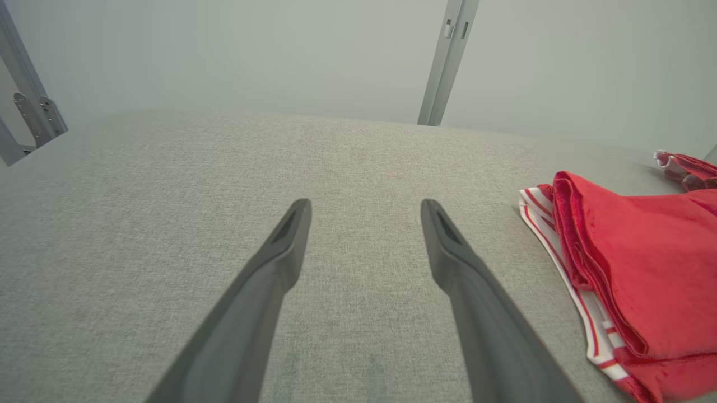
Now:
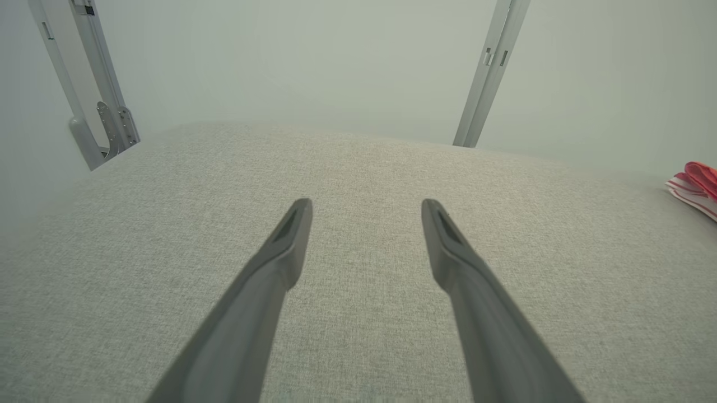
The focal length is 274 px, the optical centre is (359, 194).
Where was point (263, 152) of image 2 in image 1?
[199, 142]
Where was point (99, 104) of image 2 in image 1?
[17, 96]
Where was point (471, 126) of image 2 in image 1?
[435, 102]
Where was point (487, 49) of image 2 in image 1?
[448, 21]
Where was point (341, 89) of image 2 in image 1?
[295, 67]
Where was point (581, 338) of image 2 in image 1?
[555, 329]
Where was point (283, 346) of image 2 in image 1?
hidden
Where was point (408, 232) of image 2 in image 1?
[367, 226]
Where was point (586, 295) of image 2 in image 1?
[557, 280]
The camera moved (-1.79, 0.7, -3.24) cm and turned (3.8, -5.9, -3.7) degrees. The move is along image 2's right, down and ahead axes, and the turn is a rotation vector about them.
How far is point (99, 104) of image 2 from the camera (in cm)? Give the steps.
In image 1: (17, 96)
Lens distortion: too large to triangulate
Depth ≈ 65.9 cm
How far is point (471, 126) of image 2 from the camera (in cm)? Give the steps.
In image 1: (435, 102)
Lens distortion: small
Corrected for the turn = (435, 102) rotated by (-3.8, 5.9, 3.7) degrees = (470, 125)
Shift in x = 470 − 471 = -1 px, too small to triangulate
Depth ≈ 70.6 cm
